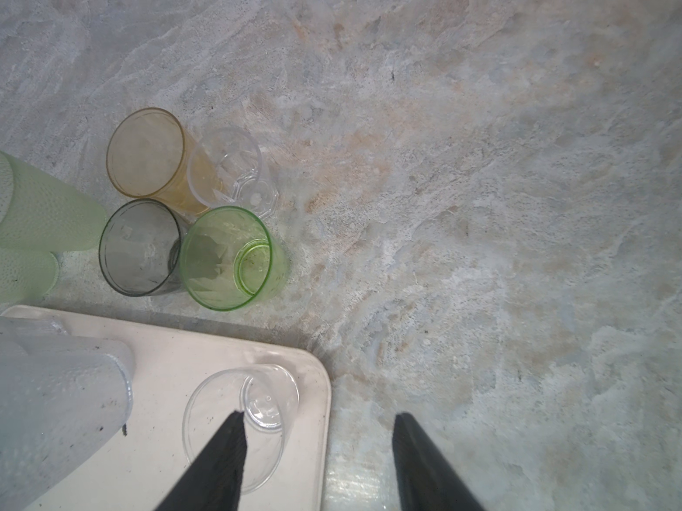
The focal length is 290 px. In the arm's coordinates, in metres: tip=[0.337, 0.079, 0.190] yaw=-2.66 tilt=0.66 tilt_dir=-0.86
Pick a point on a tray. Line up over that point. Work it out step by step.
Tray: at (116, 488)
Going straight down, the gripper lands at: (351, 357)
Error right in the image: about -0.232 m
Error up in the image: about -0.120 m
Image right, in the arm's axes = (cos(yaw), sin(yaw)) = (cos(-2.66), sin(-2.66)) = (-0.886, -0.463)
Image up, in the arm's axes = (-sin(yaw), cos(yaw)) = (0.463, -0.886)
Move = error right * image right + error up * image up = -0.232 * (-0.886, -0.463) + (-0.120) * (0.463, -0.886) = (0.150, 0.214) m
Target = tip + move = (0.337, 0.079) + (0.150, 0.214) = (0.487, 0.293) m
Distance to move = sqrt(0.150^2 + 0.214^2) = 0.261 m
Lined up before moving (within 0.02 m)? 0.261 >= 0.02, so no
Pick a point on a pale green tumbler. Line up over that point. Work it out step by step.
Pale green tumbler: at (5, 206)
Going straight down, the gripper lands at: (351, 357)
Error right in the image: about -0.268 m
Error up in the image: about 0.118 m
Image right, in the arm's axes = (cos(yaw), sin(yaw)) = (cos(-2.66), sin(-2.66)) = (-0.886, -0.463)
Image up, in the arm's axes = (-sin(yaw), cos(yaw)) = (0.463, -0.886)
Move = error right * image right + error up * image up = -0.268 * (-0.886, -0.463) + 0.118 * (0.463, -0.886) = (0.292, 0.020) m
Target = tip + move = (0.337, 0.079) + (0.292, 0.020) = (0.629, 0.099) m
Distance to move = sqrt(0.292^2 + 0.020^2) = 0.293 m
Lined up before moving (within 0.02 m)? 0.293 >= 0.02, so no
